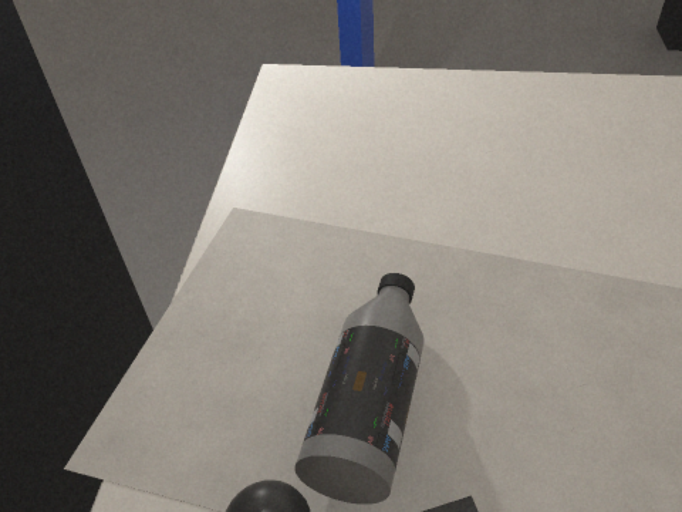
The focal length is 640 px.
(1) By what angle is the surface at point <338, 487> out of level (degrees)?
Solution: 90
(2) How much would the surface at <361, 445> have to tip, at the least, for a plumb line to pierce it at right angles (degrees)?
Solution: 20
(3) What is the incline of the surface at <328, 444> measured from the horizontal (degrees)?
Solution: 17
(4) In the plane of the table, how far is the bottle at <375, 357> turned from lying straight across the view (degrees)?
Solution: 75
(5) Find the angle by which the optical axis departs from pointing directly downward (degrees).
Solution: 44
